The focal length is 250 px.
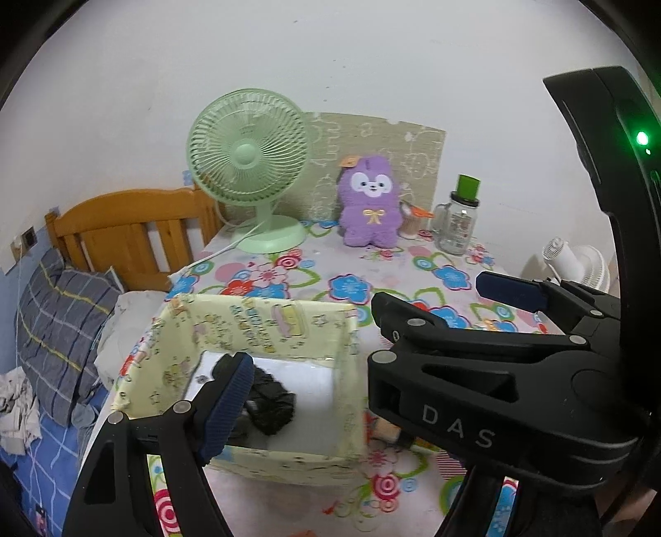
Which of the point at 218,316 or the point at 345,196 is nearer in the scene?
the point at 218,316

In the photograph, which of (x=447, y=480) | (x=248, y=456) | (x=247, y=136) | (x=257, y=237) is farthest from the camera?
(x=257, y=237)

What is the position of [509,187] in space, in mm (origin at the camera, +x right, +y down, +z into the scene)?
(522, -299, 577)

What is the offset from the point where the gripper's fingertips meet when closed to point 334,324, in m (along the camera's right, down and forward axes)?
(0.002, 0.001, 0.121)

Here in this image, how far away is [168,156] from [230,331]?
1.953 feet

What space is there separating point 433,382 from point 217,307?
0.772ft

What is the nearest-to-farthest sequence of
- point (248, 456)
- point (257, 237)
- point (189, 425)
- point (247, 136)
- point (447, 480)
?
point (189, 425)
point (248, 456)
point (447, 480)
point (247, 136)
point (257, 237)

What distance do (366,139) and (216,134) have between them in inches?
14.13

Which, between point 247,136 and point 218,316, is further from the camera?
point 247,136

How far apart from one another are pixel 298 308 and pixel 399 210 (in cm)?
43.9

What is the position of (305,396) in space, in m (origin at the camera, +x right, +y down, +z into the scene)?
(-0.030, 0.117, 0.258)

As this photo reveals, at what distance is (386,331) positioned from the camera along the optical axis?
10.9cm

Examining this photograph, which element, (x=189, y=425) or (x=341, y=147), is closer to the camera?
(x=189, y=425)

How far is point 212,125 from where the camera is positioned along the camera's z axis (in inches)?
12.34

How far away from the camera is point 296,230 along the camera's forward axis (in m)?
0.555

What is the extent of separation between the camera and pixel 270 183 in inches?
15.69

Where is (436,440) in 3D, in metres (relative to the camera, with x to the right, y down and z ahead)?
(0.030, 0.043, 0.059)

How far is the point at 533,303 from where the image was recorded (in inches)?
4.64

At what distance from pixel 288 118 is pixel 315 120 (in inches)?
8.33

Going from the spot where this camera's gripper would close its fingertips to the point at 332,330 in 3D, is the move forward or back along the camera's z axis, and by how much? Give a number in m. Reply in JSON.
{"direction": "forward", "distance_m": 0.125}

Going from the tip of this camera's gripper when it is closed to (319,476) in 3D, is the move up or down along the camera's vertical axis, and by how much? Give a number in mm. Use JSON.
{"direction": "down", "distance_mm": 100}

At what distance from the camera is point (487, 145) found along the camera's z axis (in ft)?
1.678

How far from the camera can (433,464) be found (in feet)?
0.657

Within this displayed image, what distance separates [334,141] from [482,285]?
0.527 metres

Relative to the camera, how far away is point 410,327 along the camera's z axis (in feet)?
0.290

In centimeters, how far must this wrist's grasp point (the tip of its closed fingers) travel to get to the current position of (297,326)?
12.9

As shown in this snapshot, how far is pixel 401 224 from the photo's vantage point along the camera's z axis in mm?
557
